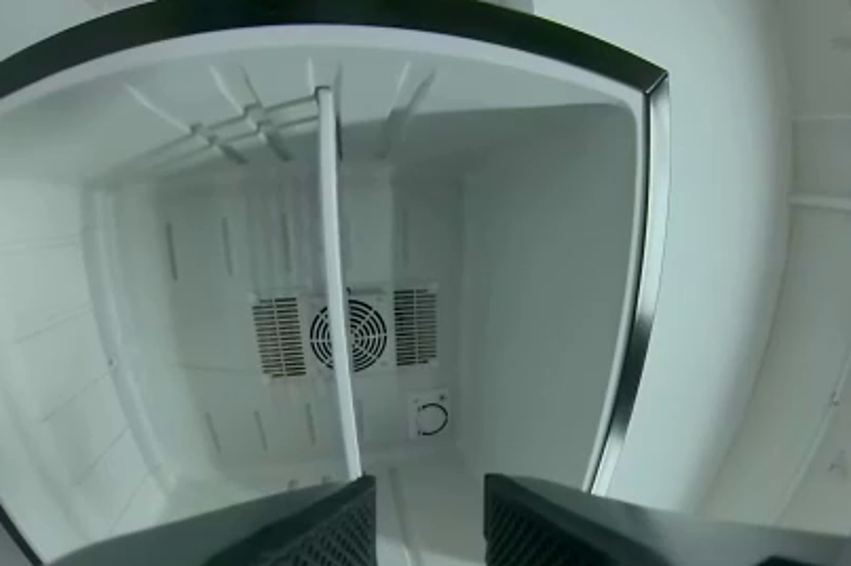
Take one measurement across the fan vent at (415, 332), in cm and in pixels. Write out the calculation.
True size: about 8.6 cm
Endpoints: (415, 290), (415, 364)
Apparent size = 364 - 290 = 74 px
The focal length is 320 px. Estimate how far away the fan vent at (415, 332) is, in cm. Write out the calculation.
Distance = focal length * true size / apparent size = 320 * 8.6 / 74 = 37.2 cm
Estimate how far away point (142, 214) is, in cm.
24.9
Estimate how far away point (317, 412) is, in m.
0.353
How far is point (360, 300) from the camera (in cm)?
32.5
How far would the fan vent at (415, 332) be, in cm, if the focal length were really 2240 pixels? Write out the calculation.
Distance = focal length * true size / apparent size = 2240 * 8.6 / 74 = 260.3 cm
